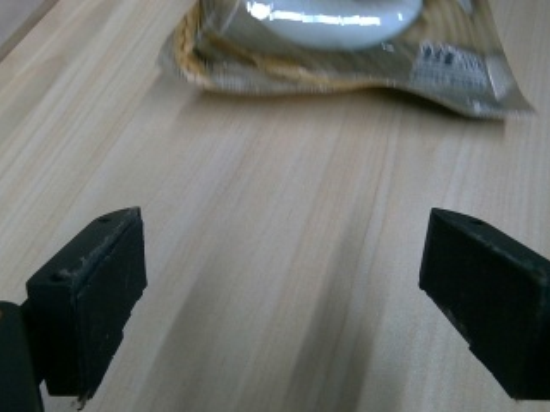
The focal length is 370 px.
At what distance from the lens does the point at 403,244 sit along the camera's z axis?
137 millimetres

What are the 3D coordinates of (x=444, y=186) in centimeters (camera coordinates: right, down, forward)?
(6.6, -0.8, 15.0)

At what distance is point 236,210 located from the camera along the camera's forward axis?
0.14 meters

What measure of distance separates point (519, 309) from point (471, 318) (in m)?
0.01

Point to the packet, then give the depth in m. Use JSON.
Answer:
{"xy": [351, 52], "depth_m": 0.151}

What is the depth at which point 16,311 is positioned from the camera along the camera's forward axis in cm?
6.0

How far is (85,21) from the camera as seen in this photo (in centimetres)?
17.4

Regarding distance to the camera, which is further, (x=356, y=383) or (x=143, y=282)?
(x=356, y=383)

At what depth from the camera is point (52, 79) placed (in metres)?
0.16

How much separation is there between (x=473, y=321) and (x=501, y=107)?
0.376ft

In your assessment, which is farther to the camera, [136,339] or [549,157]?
[549,157]

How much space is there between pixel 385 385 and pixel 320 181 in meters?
0.07

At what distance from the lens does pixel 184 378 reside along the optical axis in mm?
112

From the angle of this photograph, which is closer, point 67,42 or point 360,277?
point 360,277

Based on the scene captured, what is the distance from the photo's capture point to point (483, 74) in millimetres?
160

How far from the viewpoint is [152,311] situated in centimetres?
12.0

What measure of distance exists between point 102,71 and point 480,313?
0.17 m

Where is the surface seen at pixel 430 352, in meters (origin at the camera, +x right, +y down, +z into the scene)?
(0.049, 0.047, 0.122)
